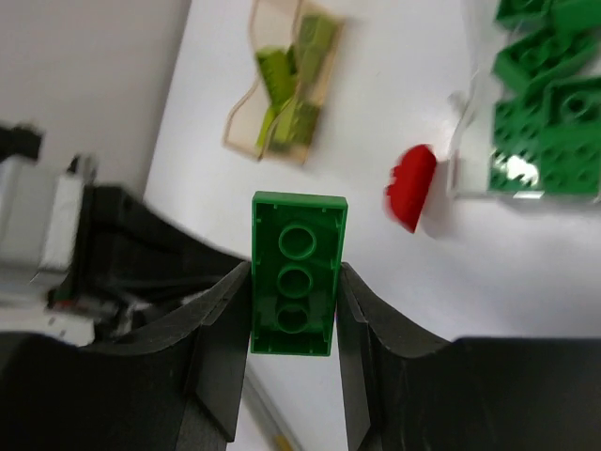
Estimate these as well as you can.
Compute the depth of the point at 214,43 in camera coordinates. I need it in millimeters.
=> 570 mm
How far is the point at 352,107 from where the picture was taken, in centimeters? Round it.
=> 37 cm
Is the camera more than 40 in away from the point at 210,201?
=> no
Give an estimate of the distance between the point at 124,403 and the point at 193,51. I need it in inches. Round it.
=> 26 in
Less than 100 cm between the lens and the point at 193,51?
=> yes
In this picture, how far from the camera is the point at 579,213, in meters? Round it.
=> 0.23 m
